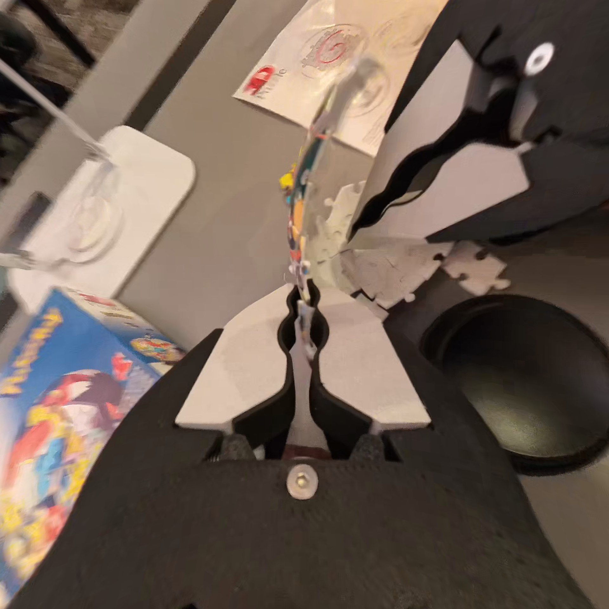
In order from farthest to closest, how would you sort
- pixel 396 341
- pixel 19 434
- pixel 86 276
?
1. pixel 86 276
2. pixel 19 434
3. pixel 396 341

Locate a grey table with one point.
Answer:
(211, 211)

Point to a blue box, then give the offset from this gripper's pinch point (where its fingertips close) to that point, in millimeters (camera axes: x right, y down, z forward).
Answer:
(59, 379), offset (-166, 61, 30)

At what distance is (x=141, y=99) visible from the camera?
0.31 m

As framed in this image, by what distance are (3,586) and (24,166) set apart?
1.516 ft

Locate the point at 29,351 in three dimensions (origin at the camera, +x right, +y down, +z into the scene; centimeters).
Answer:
(-20.2, 3.5, 18.8)

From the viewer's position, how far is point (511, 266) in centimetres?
15.1

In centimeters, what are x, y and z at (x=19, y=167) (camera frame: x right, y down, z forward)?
(-198.1, -95.1, 177.6)

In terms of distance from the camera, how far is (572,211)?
0.255 ft

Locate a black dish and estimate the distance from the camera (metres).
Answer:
[527, 389], 0.126 metres

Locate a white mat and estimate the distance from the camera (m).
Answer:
[138, 184], 0.266 m

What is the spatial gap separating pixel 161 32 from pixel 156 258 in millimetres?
323

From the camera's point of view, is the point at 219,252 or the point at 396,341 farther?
the point at 219,252

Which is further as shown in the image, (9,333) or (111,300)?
(9,333)

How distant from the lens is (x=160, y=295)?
0.23 meters

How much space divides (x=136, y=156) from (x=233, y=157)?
12.3cm

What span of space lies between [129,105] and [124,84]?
0.04 m

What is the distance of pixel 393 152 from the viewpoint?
12.3 cm

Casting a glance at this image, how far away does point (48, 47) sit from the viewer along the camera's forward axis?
2.11 meters

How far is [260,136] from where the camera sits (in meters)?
0.24

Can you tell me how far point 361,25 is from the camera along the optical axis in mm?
230
